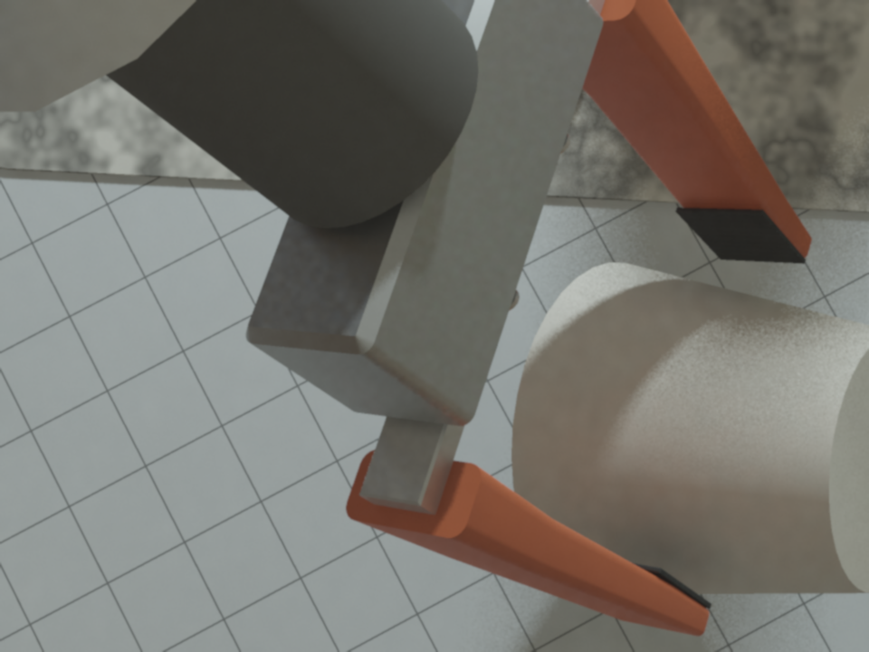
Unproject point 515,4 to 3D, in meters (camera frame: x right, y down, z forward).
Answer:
(0.015, -0.059, 0.309)

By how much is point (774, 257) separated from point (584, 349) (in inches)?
2.14

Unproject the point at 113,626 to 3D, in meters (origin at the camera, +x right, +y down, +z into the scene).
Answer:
(-0.094, 0.088, 0.492)

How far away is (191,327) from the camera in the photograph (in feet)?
1.654

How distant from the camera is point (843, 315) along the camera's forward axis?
0.505m

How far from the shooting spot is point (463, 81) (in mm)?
286

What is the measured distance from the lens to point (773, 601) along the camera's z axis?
1.619 feet

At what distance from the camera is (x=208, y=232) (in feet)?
1.667

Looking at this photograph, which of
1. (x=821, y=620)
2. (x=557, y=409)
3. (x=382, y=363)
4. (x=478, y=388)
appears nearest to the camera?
(x=382, y=363)

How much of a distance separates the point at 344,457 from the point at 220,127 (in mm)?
242

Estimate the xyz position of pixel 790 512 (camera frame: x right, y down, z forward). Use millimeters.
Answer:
(80, 42, 378)

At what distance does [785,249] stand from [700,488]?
0.215ft

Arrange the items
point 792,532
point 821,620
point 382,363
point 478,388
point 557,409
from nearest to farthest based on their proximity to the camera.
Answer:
point 382,363 → point 478,388 → point 792,532 → point 557,409 → point 821,620

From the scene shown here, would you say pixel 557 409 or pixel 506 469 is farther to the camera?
pixel 506 469

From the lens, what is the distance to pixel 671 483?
1.282 ft

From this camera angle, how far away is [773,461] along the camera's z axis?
37.8cm

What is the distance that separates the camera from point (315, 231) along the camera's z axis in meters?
0.301

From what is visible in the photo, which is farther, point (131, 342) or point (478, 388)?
point (131, 342)

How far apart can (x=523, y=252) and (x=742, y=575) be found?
0.401 ft

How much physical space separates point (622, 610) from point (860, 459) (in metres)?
0.066

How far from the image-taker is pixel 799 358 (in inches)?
15.18

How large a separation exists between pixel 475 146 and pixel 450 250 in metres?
0.020

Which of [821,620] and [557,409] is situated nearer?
[557,409]
